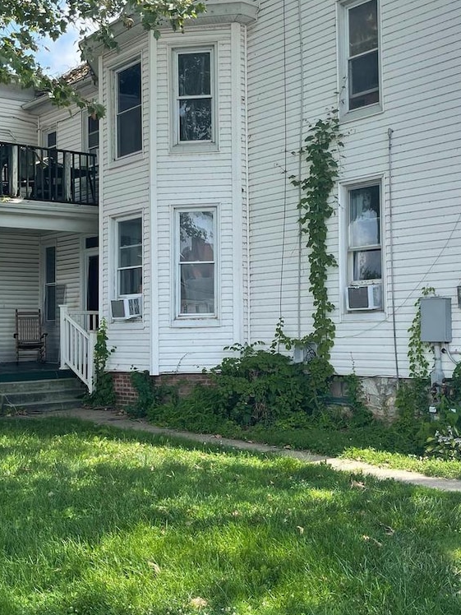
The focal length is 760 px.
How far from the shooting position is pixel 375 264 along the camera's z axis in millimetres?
11180

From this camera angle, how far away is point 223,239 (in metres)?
13.0

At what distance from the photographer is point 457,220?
9891 millimetres

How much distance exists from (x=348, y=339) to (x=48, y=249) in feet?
32.5

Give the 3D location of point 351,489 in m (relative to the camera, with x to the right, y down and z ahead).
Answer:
(1.10, 1.65, 6.95)

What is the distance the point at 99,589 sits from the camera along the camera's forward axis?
4299 millimetres

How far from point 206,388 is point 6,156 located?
6.52 metres

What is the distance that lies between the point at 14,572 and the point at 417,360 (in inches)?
272

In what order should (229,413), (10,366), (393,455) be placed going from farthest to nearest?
1. (10,366)
2. (229,413)
3. (393,455)

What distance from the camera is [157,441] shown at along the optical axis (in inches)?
394

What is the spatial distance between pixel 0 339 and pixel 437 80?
12.1 meters

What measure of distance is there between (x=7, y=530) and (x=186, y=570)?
1.56 metres

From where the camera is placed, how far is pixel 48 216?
15.2 metres

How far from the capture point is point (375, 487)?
23.2 feet

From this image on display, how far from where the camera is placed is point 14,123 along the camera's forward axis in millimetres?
19746

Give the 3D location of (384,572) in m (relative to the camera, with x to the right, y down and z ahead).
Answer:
(0.91, 1.56, 4.51)

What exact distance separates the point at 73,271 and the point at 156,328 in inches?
218

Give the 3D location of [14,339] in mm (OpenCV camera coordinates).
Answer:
(-5170, 749, 18383)

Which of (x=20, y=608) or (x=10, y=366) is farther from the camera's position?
(x=10, y=366)

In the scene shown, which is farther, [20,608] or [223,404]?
[223,404]

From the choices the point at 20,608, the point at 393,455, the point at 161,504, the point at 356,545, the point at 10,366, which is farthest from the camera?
the point at 10,366

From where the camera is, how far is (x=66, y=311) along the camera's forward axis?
14.7 meters

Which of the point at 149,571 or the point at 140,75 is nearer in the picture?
the point at 149,571
